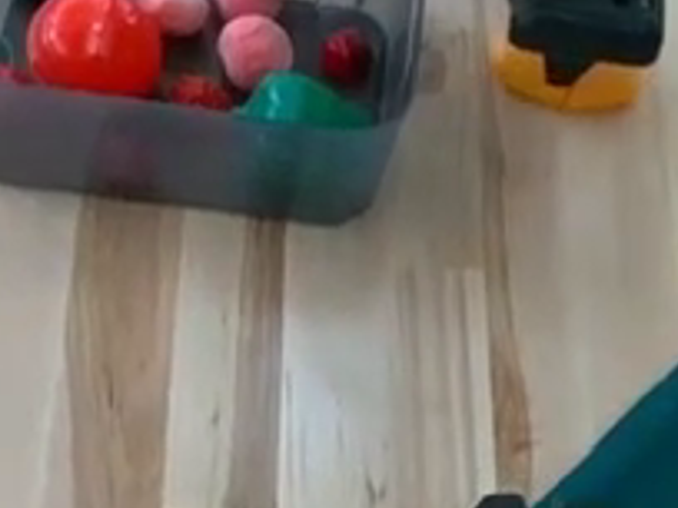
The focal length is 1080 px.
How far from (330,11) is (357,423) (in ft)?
0.692

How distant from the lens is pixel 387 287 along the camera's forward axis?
470 mm

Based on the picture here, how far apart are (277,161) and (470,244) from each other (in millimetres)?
99

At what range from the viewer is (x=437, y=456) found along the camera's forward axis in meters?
0.433

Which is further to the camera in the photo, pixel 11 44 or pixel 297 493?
pixel 11 44

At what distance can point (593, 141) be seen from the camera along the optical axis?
51.6 centimetres

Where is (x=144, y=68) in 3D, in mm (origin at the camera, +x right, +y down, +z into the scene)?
(-80, -77, 476)

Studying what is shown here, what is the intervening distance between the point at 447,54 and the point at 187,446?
0.232 m

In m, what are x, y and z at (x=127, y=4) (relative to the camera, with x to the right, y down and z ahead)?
(-0.087, -0.103, 0.478)

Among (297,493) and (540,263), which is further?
(540,263)

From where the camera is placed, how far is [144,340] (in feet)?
1.481

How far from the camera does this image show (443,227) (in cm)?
48.6

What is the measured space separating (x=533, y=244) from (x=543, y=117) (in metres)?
0.071

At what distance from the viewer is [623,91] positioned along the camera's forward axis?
0.520 meters

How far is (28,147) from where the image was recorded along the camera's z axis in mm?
453

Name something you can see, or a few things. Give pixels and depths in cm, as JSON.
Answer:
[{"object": "red ball", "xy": [84, 41], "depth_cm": 46.8}]

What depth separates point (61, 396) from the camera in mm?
437

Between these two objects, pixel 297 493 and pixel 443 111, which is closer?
pixel 297 493
